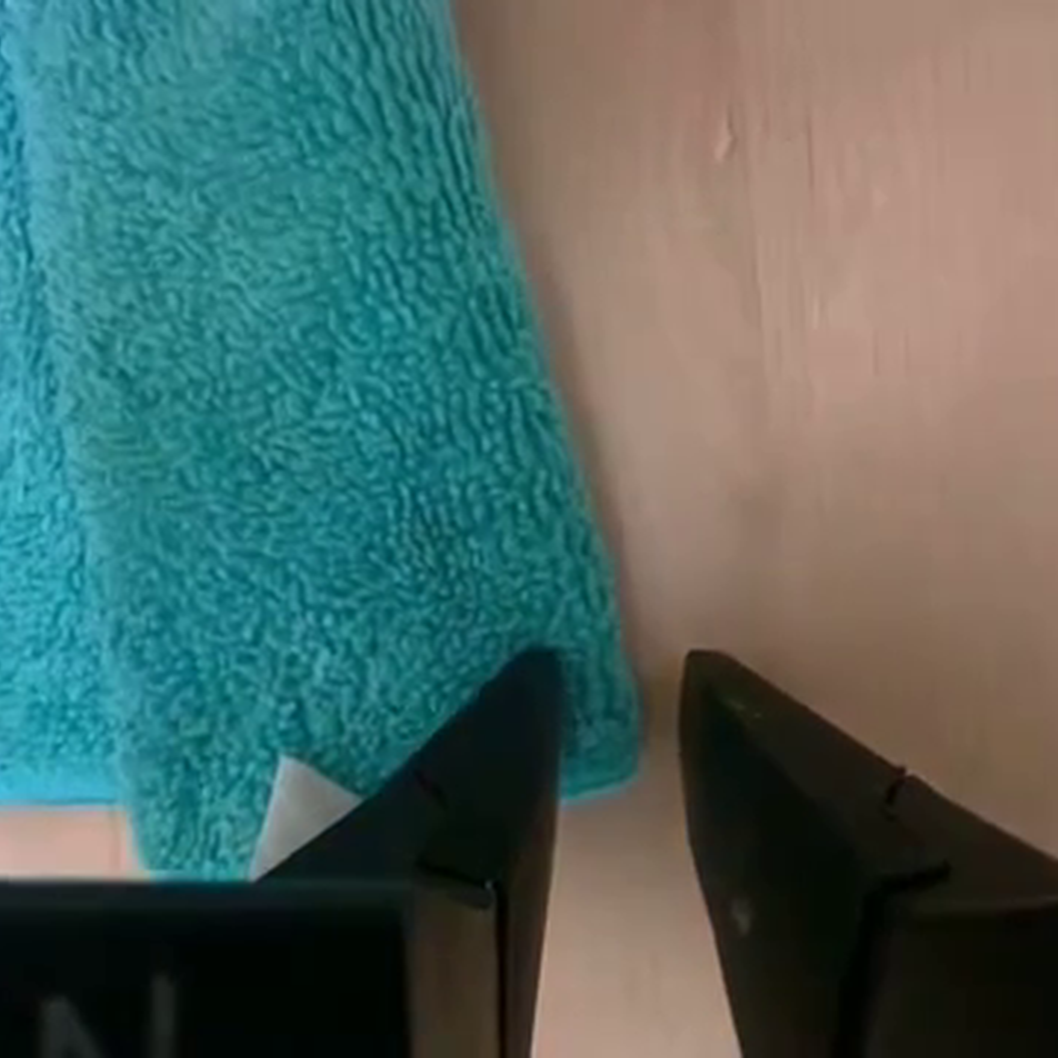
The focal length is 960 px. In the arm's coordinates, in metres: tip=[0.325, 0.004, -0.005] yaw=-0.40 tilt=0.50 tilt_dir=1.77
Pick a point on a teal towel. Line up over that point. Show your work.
Teal towel: pixel (86, 495)
Going straight down, the gripper lands at: (625, 702)
Error right in the image ≈ -0.071 m
Error up in the image ≈ 0.026 m
Image right, in the arm's axes = (cos(yaw), sin(yaw)) = (cos(-0.40), sin(-0.40)) = (0.921, -0.389)
Image up, in the arm's axes = (-sin(yaw), cos(yaw)) = (0.389, 0.921)
Move = error right · image right + error up · image up = -0.071 · (0.921, -0.389) + 0.026 · (0.389, 0.921) = (-0.055, 0.052) m
Target = tip + move = (0.325, 0.004) + (-0.055, 0.052) = (0.270, 0.056) m
Distance to move = √((-0.055)² + 0.052²) = 0.076 m
Lined up before moving (within 0.02 m)? 0.076 ≥ 0.02, so no
